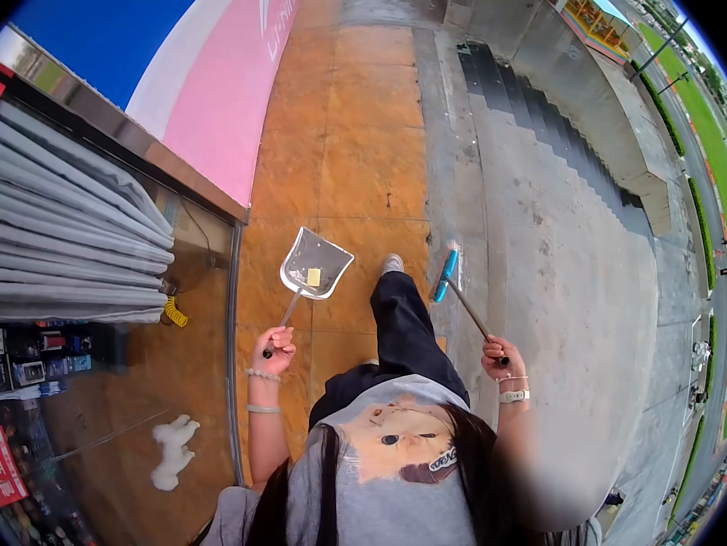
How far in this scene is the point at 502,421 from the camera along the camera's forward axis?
16.34 inches

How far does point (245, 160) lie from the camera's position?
4.712 ft

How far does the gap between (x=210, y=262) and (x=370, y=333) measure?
0.893 m

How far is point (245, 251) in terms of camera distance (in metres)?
1.453

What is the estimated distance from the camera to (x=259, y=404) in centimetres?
43.5

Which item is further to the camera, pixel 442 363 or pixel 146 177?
pixel 146 177

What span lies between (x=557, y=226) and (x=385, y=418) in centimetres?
234.8

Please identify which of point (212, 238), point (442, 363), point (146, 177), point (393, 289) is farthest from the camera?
point (212, 238)

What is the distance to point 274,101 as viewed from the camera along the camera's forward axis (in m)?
1.532

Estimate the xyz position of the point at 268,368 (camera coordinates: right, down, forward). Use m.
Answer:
(-0.171, 0.172, 0.464)

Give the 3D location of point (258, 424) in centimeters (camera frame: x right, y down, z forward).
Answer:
(-18.3, 26.6, 41.4)

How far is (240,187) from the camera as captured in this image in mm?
1411

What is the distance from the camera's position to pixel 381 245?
4.740ft

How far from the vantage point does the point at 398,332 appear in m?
0.842

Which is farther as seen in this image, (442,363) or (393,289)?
(393,289)

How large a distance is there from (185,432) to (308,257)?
4.138 feet

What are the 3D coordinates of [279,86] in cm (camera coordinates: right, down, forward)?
(-55.8, -129.3, 154.8)

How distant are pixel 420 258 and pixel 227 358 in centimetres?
119.2

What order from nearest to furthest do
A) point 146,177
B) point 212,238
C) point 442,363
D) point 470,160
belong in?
point 442,363
point 146,177
point 212,238
point 470,160

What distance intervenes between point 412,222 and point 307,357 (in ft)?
2.923

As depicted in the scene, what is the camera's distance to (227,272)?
4.660ft

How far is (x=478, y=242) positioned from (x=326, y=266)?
0.892 meters

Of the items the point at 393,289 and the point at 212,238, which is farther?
the point at 212,238
